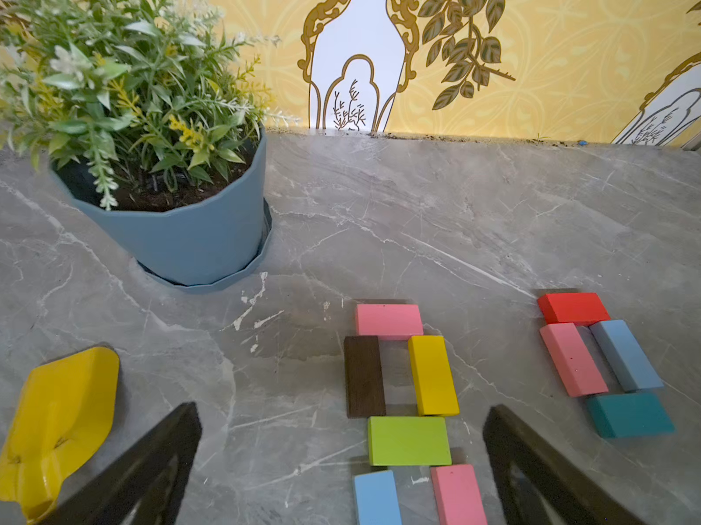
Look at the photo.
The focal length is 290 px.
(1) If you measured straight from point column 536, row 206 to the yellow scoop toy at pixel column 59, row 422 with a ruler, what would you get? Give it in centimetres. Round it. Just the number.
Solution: 52
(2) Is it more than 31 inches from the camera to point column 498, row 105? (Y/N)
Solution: N.
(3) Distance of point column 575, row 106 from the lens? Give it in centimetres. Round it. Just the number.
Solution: 49
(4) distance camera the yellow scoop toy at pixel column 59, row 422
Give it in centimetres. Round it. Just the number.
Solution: 19
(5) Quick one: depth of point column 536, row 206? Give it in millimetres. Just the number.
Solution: 408
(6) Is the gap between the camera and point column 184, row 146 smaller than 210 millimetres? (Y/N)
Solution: Y.
